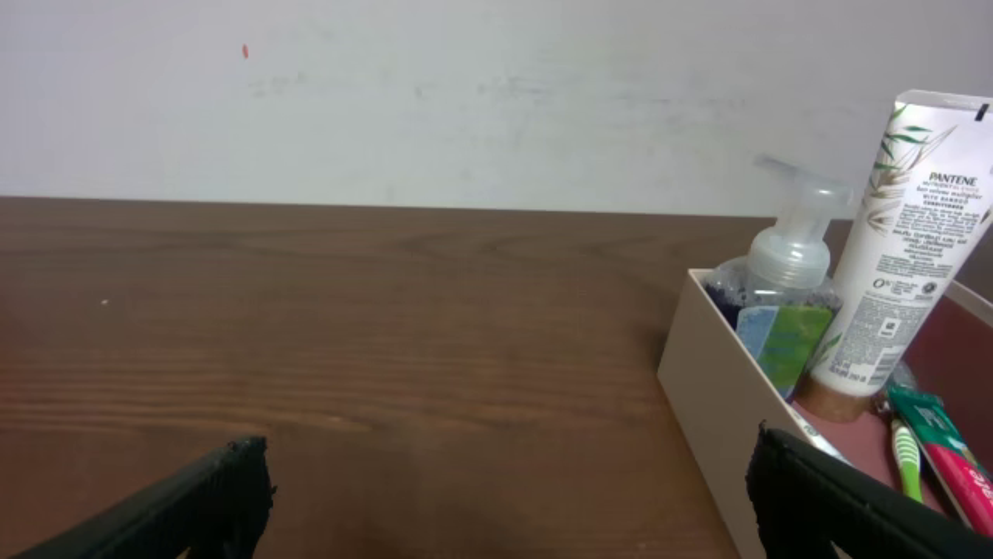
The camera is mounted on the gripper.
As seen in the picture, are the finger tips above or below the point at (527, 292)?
Below.
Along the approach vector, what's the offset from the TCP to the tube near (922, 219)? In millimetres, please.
192 millimetres.
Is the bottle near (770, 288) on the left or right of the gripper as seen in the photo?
Right.
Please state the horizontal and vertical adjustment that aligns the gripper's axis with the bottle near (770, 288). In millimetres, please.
156 millimetres to the right; 59 millimetres down.
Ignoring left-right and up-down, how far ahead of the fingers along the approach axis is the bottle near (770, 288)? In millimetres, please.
188 millimetres.
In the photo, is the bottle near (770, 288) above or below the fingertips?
Above.
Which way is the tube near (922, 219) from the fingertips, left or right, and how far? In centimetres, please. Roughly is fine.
23 centimetres to the right.
